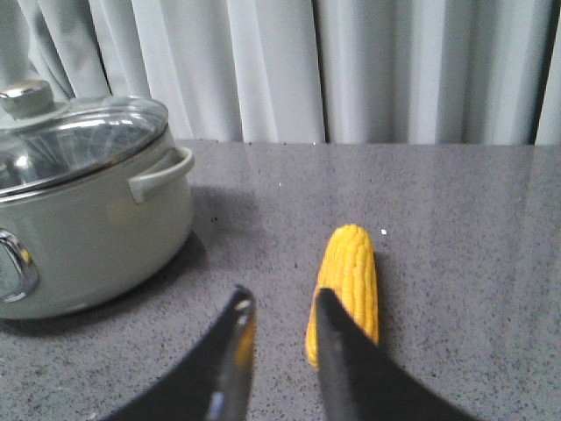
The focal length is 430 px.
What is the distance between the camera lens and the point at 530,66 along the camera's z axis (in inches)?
22.81

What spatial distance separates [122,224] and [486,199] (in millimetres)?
392

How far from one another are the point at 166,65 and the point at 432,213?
20.62 inches

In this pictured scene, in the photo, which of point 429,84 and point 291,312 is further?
point 429,84

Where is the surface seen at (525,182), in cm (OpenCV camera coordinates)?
(28.9, -2.2, 51.8)

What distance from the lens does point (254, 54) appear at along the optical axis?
0.691 meters

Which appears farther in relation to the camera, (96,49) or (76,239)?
(96,49)

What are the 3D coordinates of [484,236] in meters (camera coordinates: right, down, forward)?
(0.202, 0.035, 0.437)

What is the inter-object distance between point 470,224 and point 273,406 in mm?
283

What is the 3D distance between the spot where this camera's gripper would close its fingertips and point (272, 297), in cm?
28.5

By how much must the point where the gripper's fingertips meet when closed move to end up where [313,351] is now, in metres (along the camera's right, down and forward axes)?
(0.019, 0.071, 0.178)

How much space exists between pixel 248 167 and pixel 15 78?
566 mm

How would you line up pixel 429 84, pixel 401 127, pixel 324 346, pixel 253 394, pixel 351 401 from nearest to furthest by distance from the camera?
pixel 351 401 < pixel 324 346 < pixel 253 394 < pixel 429 84 < pixel 401 127

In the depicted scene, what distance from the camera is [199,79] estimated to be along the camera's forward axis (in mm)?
755

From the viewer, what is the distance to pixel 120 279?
0.393 meters

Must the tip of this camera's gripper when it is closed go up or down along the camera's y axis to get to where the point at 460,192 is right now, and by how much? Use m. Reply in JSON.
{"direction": "up", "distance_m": 0.042}

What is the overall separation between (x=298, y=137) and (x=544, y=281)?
0.454 m

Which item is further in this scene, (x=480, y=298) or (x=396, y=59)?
(x=396, y=59)

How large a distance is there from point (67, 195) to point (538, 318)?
15.04 inches

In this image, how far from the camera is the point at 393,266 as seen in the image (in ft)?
1.356

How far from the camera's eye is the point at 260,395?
30.9 cm

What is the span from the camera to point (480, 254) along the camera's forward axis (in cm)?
41.3

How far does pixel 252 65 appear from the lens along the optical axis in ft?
2.300

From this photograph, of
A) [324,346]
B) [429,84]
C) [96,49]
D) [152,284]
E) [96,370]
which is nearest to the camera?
[324,346]

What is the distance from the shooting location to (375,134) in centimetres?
72.3

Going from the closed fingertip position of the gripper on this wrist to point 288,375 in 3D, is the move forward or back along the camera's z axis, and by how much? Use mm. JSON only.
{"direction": "forward", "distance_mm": 203}

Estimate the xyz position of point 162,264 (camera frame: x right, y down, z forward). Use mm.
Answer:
(-122, 63, 430)
